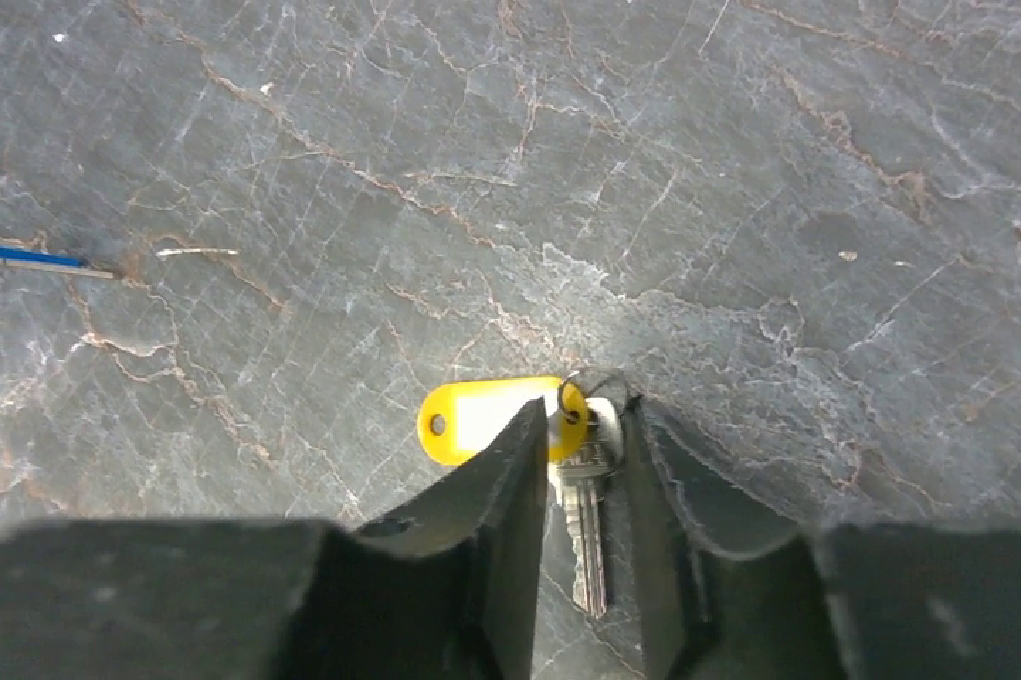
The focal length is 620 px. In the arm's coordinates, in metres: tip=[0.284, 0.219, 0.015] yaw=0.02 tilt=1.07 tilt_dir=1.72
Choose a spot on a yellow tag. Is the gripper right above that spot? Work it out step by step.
Yellow tag: at (468, 410)
Going straight down, the gripper lands at: (588, 411)
Error right in the image ≈ -0.032 m
Error up in the image ≈ 0.001 m
Image right, in the arm's axes = (cos(yaw), sin(yaw)) = (cos(0.02), sin(0.02)) = (1.000, 0.020)
Image up, in the arm's axes = (-sin(yaw), cos(yaw)) = (-0.020, 1.000)
Move = error right * image right + error up * image up = -0.032 * (1.000, 0.020) + 0.001 * (-0.020, 1.000) = (-0.032, 0.000) m
New position = tip + move = (0.284, 0.219) + (-0.032, 0.000) = (0.252, 0.219) m
Distance to move = sqrt((-0.032)^2 + 0.000^2) = 0.032 m
Lined up (within 0.02 m)? 0.032 >= 0.02, so no
